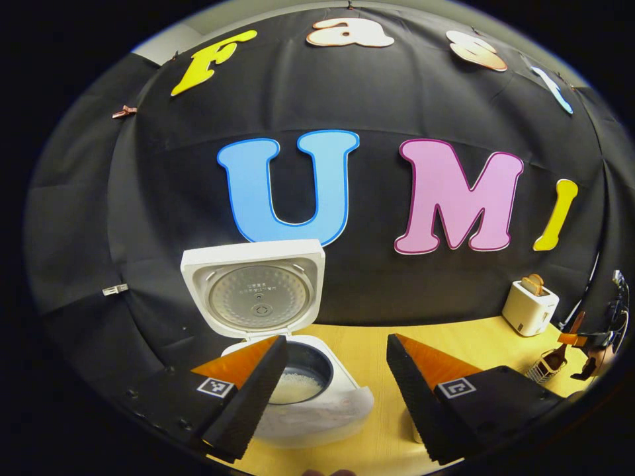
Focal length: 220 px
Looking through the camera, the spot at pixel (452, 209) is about 41.6 cm away.
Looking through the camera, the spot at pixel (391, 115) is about 36.7 cm away.
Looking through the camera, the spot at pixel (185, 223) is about 54.1 cm away.
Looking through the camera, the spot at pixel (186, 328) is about 63.1 cm away.
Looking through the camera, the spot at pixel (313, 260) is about 35.2 cm away.
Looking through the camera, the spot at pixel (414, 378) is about 7.5 cm away.
